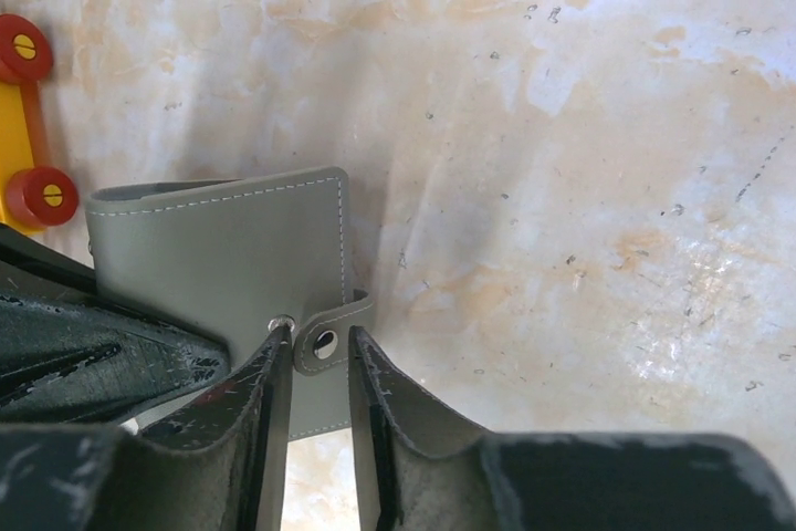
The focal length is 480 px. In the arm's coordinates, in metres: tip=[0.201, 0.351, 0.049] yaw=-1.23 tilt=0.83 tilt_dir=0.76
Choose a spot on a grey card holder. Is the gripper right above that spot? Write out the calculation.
Grey card holder: at (223, 253)
Going straight down, the gripper lands at: (324, 332)
Offset right in the image ≈ -0.024 m
Offset up in the image ≈ 0.025 m
Image right, in the arm's axes = (cos(yaw), sin(yaw)) = (cos(-1.23), sin(-1.23)) = (0.334, -0.942)
Image up, in the arm's axes = (-sin(yaw), cos(yaw)) = (0.942, 0.334)
Move = offset right · image right + offset up · image up = -0.024 · (0.334, -0.942) + 0.025 · (0.942, 0.334) = (0.016, 0.031) m
Goal = tip + move = (0.201, 0.351) + (0.016, 0.031) = (0.217, 0.382) m
Distance to move = √(0.016² + 0.031²) = 0.035 m
Lined up (within 0.02 m)? 0.035 ≥ 0.02, so no
